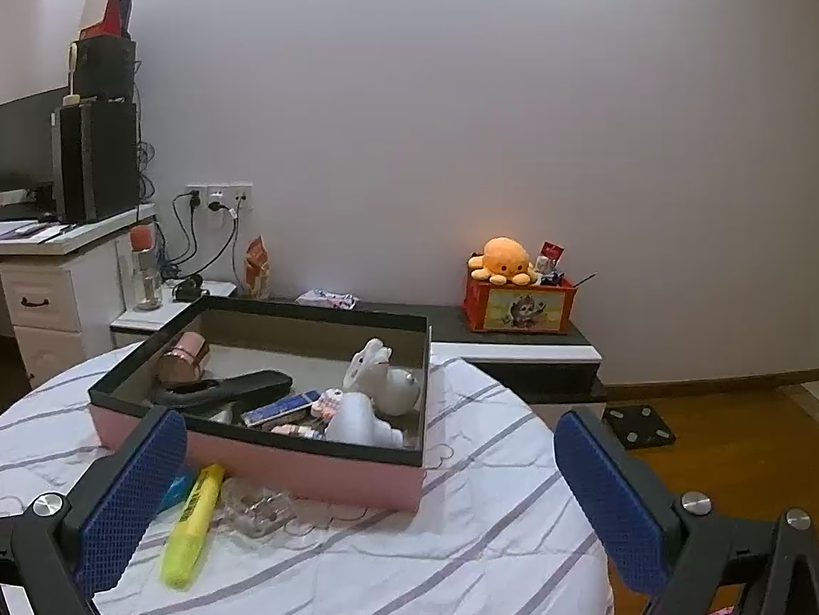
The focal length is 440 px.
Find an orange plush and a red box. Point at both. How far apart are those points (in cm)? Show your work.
Orange plush: at (504, 262), depth ≈ 123.9 cm
Red box: at (509, 307), depth ≈ 126.7 cm
Difference in the image plane ≈ 13.4 cm
Depth difference = 126.7 − 123.9 = 2.8 cm
Distance = √(difference in the image plane² + depth difference²) = √(13.4² + 2.8²) = 13.7 cm
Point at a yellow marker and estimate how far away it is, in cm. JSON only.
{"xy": [179, 559], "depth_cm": 21.6}
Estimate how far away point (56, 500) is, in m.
0.06
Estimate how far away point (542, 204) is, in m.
1.38
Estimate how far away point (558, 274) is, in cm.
134.0
